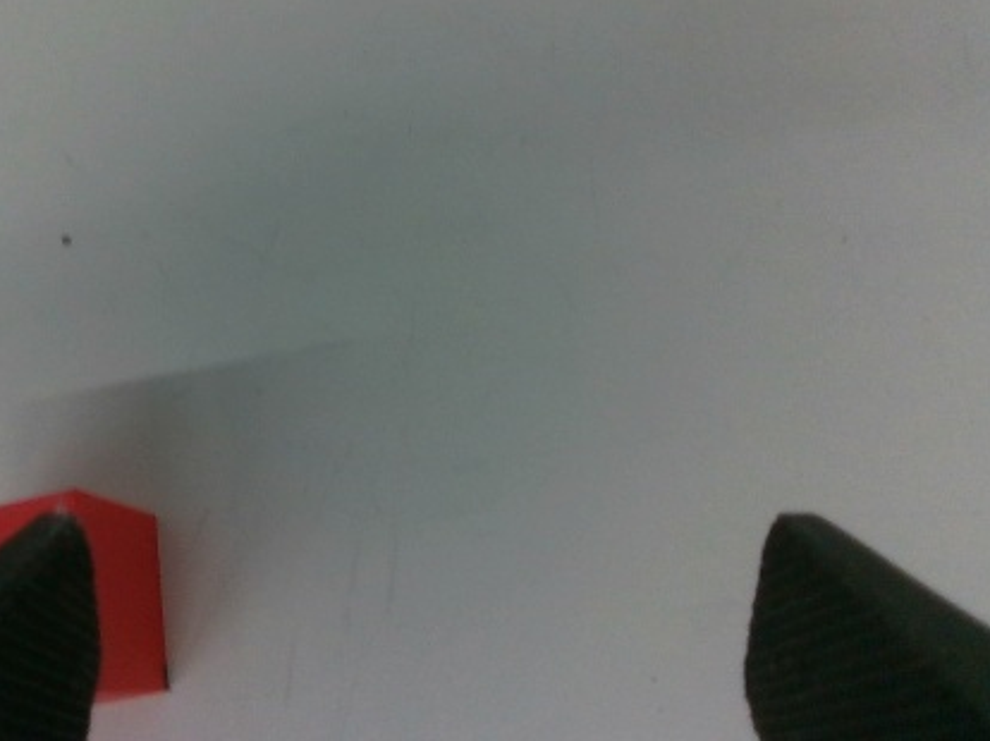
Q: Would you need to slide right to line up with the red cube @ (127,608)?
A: No
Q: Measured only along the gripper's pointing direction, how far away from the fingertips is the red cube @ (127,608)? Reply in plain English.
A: Close to 142 mm.
